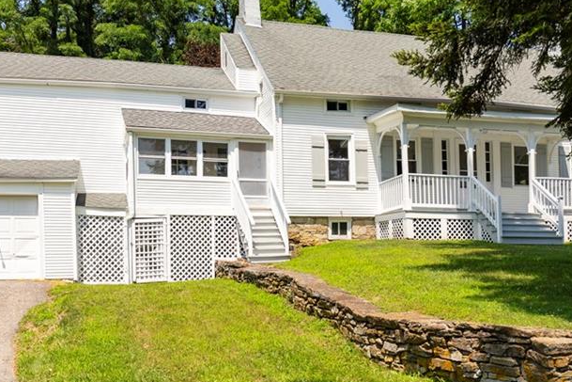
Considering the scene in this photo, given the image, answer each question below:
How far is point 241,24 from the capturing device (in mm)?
21493

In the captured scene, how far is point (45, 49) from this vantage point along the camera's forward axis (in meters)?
32.1

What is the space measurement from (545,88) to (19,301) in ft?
34.0

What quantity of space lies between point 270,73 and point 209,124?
2.47 metres

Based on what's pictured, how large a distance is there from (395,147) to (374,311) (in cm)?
1179

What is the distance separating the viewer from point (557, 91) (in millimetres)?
10439

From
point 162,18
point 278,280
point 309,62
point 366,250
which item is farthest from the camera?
point 162,18

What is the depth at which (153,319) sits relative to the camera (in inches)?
360

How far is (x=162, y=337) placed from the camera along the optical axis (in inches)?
321

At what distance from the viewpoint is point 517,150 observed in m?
20.1

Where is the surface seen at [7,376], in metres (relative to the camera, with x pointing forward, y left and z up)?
(6.89, 3.23, -2.15)

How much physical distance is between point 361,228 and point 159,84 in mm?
7408

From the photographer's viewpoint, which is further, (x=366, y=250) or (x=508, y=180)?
(x=508, y=180)

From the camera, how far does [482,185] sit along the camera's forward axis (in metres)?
17.1

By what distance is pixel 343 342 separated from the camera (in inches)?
318

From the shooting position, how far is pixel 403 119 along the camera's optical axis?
56.8ft

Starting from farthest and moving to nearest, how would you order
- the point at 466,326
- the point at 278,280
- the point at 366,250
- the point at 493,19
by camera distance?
the point at 366,250
the point at 278,280
the point at 493,19
the point at 466,326

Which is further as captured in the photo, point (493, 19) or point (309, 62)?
point (309, 62)

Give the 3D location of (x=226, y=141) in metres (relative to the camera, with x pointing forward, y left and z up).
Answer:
(17.23, 1.66, 1.37)

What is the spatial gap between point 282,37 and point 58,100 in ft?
26.3

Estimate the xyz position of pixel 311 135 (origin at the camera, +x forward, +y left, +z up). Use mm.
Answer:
(17910, -750, 1594)

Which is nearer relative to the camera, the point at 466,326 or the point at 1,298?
the point at 466,326

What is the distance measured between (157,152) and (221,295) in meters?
6.75
